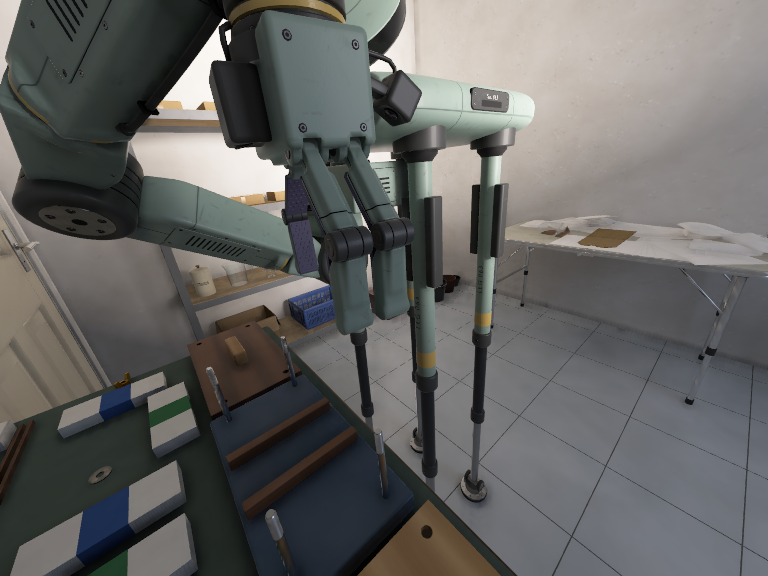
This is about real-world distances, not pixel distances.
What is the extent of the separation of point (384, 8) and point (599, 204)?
6.611 ft

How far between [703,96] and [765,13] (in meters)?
0.301

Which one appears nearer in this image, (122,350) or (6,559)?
(6,559)

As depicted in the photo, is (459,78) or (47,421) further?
(459,78)

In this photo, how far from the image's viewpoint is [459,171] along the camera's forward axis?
2.567 metres

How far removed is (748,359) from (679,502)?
1181mm

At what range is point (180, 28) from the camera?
0.185 m

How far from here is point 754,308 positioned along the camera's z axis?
149.2 cm

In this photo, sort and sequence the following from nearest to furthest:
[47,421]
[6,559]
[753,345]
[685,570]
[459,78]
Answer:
[6,559], [47,421], [685,570], [753,345], [459,78]

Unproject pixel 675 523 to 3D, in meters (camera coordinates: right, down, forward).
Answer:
(0.966, 0.780, 0.942)

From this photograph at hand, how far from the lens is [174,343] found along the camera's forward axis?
190.4cm

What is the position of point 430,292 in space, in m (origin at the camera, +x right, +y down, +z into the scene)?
(0.095, 0.009, 0.578)

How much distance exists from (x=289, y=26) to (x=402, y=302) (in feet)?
0.466

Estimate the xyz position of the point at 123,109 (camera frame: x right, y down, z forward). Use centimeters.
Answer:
(-20.7, -14.2, 22.6)

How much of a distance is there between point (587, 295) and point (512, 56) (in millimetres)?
1772

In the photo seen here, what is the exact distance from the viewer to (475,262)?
2.736 meters

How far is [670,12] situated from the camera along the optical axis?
4.615 feet

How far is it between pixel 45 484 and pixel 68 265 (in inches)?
66.84

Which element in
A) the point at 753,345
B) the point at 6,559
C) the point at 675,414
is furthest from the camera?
the point at 753,345

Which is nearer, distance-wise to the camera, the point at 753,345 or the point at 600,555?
the point at 600,555

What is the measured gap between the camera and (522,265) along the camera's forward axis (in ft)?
7.829

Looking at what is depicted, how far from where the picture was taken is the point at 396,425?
1392 millimetres

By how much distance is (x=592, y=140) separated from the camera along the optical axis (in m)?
1.787
